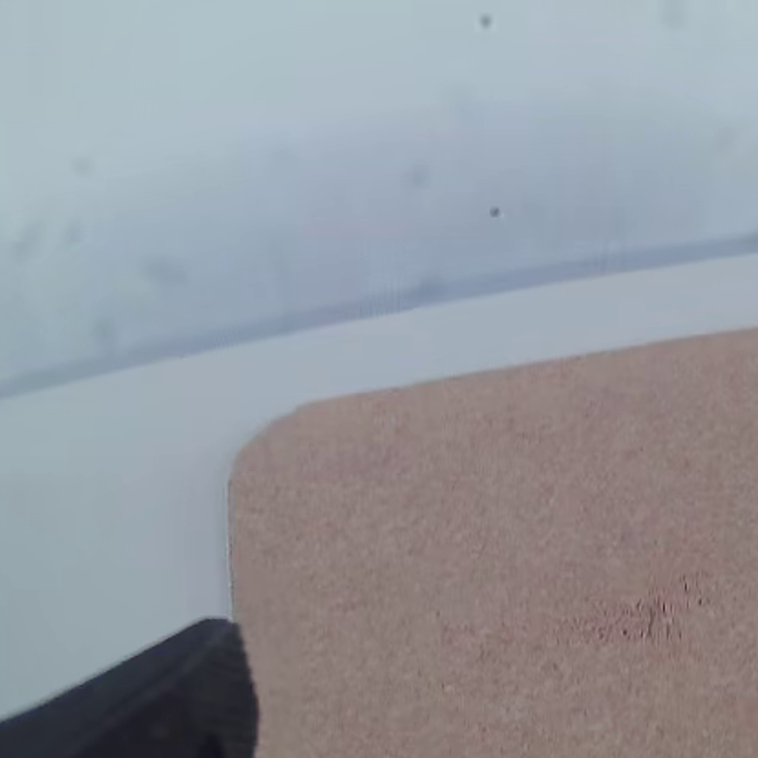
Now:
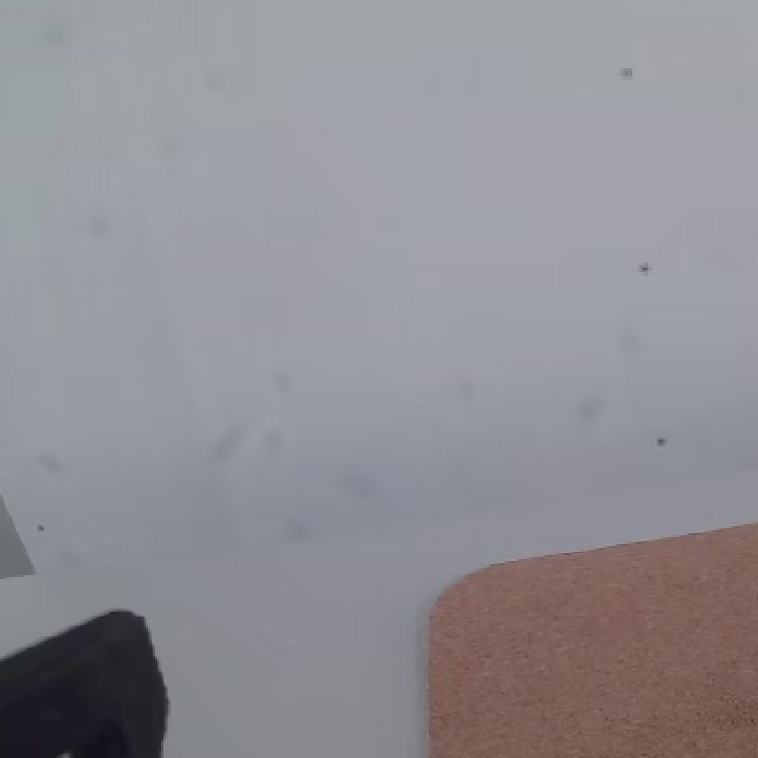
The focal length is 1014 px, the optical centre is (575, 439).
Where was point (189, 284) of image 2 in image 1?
out of view
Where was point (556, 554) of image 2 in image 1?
[376, 391]
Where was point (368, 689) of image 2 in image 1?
[161, 587]
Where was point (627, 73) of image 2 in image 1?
out of view
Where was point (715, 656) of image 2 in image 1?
[575, 538]
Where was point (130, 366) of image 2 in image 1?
out of view
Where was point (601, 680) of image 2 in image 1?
[437, 572]
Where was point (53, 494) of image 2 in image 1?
out of view
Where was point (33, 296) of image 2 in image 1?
out of view
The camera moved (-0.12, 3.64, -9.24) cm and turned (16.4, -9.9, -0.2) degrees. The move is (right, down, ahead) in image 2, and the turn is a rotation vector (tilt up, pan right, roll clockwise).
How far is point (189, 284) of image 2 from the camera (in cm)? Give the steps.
Match in image 1: out of view, so can't triangulate
Estimated depth ≈ 69.3 cm
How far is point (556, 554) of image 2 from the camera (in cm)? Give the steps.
Match in image 1: (376, 391)
Lens distortion: small
Without the rotation = (376, 391) rotated by (-16.4, 9.9, 0.2) degrees = (552, 684)
Shift in y = 684 - 554 = 130 px
Pixels from centre = 684 - 439 = 245 px
Depth = (focal length · move down - pixels from centre · move ahead) / shift = (1014 · 3.64 - 245 · (-9.24)) / 130 = (3690.96 - (-2263.8)) / 130 = 5954.76 / 130 = 45.8 cm
